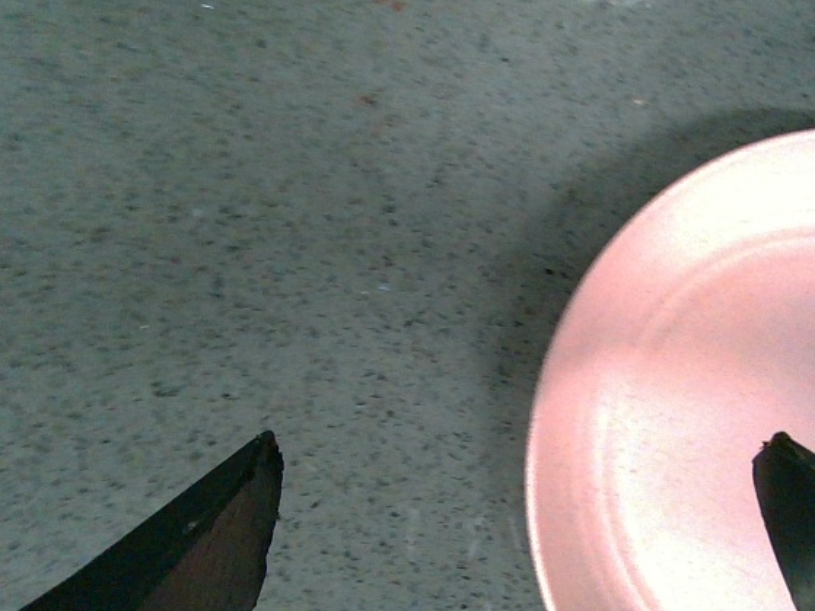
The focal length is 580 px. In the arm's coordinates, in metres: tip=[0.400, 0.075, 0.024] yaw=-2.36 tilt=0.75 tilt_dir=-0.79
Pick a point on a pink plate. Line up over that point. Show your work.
Pink plate: at (760, 305)
Spot straight below the gripper: (485, 460)
Offset right in the image ~ 0.099 m
Offset up in the image ~ 0.057 m
Image right, in the arm's axes = (cos(yaw), sin(yaw)) = (cos(-2.36), sin(-2.36)) = (-0.710, -0.704)
Image up, in the arm's axes = (-sin(yaw), cos(yaw)) = (0.704, -0.710)
Move = offset right * image right + offset up * image up = 0.099 * (-0.710, -0.704) + 0.057 * (0.704, -0.710) = (-0.030, -0.110) m
New position = tip + move = (0.400, 0.075) + (-0.030, -0.110) = (0.370, -0.035) m
Distance to move = sqrt((-0.030)**2 + (-0.110)**2) = 0.114 m
Lined up already (within 0.02 m)? 0.114 >= 0.02, so no
